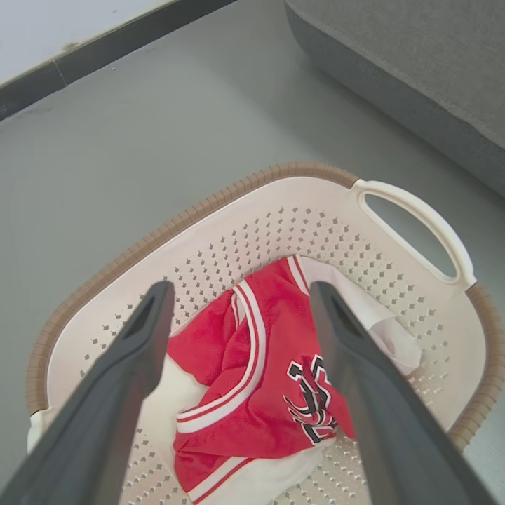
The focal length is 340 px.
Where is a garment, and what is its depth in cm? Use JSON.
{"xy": [254, 435], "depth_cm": 30.9}
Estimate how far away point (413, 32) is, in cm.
35.5
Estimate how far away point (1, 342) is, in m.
0.412
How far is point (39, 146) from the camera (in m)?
0.536
